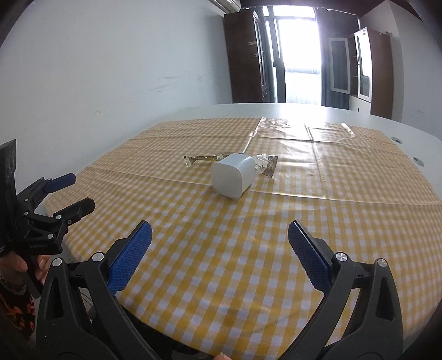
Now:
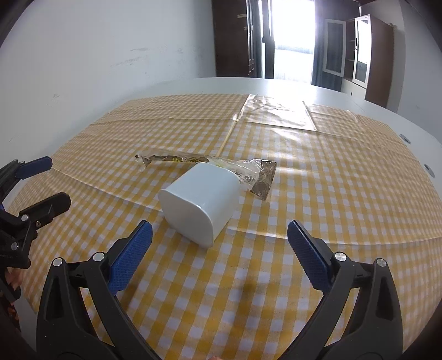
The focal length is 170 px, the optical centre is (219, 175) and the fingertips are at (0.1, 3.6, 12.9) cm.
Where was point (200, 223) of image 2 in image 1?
[235, 179]
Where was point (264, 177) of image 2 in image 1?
[271, 165]
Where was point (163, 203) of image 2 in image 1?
[213, 172]
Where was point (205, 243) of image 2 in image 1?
[236, 196]
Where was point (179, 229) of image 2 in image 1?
[220, 191]
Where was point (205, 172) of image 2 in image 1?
[236, 157]
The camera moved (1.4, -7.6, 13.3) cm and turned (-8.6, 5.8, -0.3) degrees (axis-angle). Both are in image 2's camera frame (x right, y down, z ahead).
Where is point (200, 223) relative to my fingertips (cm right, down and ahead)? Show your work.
Match in image 1: (235, 179)
Lens distortion: small
With the camera's turn undone = (235, 179) rotated by (8.6, -5.8, 0.3) degrees = (218, 153)
Disparity in y = 153 - 223 = -70 px
Pixels from centre = 153 - 175 = -22 px
Depth = (focal length · move down - pixels from centre · move ahead) / disparity = (170 · (-7.6) - (-22) · 13.3) / (-70) = (-1292 - (-292.6)) / (-70) = -999.4 / (-70) = 14.3 cm
Right of the camera = (x - centre x) · depth / focal length = (200 - 219) · 14.3 / 170 = -1.6 cm
Down from the camera = (y - centre y) · depth / focal length = (223 - 175) · 14.3 / 170 = 4.0 cm
Offset = (right, down, depth) - fingertips = (-1.6, 4.0, 14.3) - (0.1, 3.6, 12.9) = (-1.7, 0.4, 1.4) cm
Between the fingers? maybe
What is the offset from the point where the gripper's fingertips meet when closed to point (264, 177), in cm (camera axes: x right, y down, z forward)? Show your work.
Match in image 1: (271, 165)
Lens distortion: small
With the camera's turn undone = (271, 165) rotated by (8.6, -5.8, 0.3) degrees = (254, 140)
Disparity in y = 140 - 177 = -37 px
Pixels from centre = 140 - 175 = -35 px
Depth = (focal length · move down - pixels from centre · move ahead) / disparity = (170 · (-7.6) - (-35) · 13.3) / (-37) = (-1292 - (-465.5)) / (-37) = -826.5 / (-37) = 22.3 cm
Right of the camera = (x - centre x) · depth / focal length = (264 - 219) · 22.3 / 170 = 5.9 cm
Down from the camera = (y - centre y) · depth / focal length = (177 - 175) · 22.3 / 170 = 0.3 cm
Offset = (right, down, depth) - fingertips = (5.9, 0.3, 22.3) - (0.1, 3.6, 12.9) = (5.8, -3.3, 9.4) cm
Between the fingers? no
